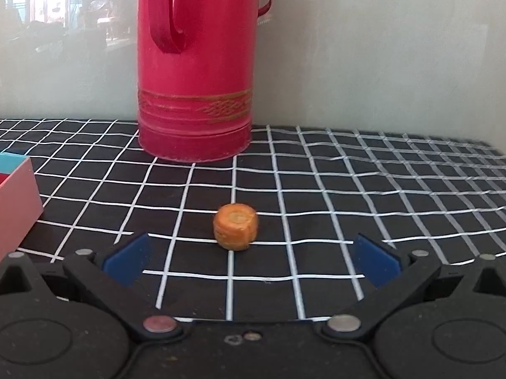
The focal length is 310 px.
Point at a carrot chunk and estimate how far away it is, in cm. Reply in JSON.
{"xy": [236, 220], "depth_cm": 22.6}
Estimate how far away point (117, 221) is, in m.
0.24
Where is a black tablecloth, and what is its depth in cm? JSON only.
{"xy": [345, 177], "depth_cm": 33.6}
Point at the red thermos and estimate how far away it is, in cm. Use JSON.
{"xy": [200, 22], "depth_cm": 27.8}
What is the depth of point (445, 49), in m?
0.43
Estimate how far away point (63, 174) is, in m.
0.29
